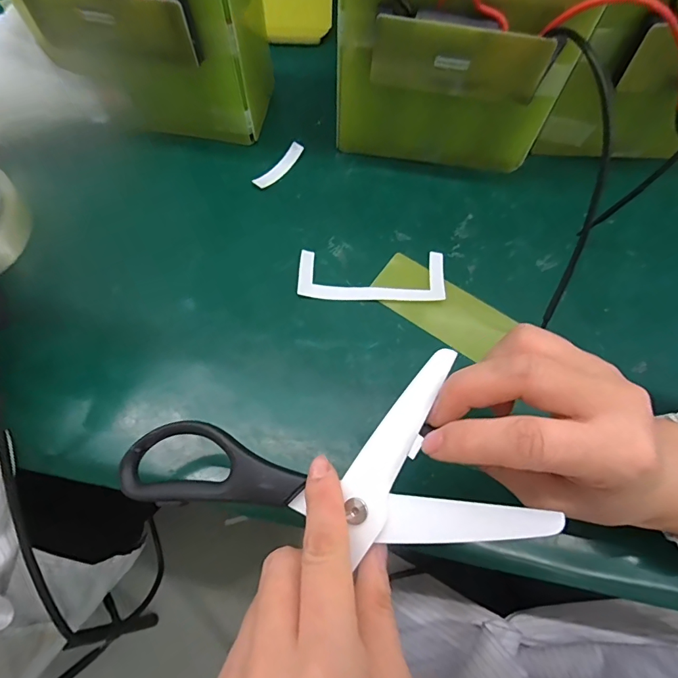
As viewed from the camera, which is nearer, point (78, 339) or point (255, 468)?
point (255, 468)

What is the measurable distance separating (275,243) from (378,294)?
80 millimetres

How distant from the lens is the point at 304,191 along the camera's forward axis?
0.329 metres

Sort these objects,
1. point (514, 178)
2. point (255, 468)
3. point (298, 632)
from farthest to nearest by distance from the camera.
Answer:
point (514, 178), point (255, 468), point (298, 632)

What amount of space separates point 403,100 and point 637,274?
197mm

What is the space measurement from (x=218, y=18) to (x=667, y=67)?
10.32 inches

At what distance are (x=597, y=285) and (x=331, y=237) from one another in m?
0.184

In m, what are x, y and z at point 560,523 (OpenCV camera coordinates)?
(0.078, 0.065, 0.156)

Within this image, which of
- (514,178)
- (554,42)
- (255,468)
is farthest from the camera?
(514,178)

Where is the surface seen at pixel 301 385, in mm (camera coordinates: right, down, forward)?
(-24, 29, 276)

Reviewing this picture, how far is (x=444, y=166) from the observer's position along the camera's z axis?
33.4 centimetres

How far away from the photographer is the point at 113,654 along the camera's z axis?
0.775 meters

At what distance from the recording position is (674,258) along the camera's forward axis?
12.25 inches

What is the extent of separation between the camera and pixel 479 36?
9.25 inches

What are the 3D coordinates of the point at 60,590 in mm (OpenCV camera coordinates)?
(-288, 259, 455)

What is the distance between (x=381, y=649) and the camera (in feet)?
0.514

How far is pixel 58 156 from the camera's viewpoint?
0.328 m

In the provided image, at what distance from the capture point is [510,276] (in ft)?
0.992

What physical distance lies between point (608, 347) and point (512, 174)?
14.5 cm

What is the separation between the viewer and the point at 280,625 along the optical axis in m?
0.144

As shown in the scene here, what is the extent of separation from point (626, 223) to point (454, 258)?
0.129 meters

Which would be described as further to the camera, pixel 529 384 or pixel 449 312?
pixel 449 312

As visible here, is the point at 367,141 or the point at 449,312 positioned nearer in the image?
the point at 449,312
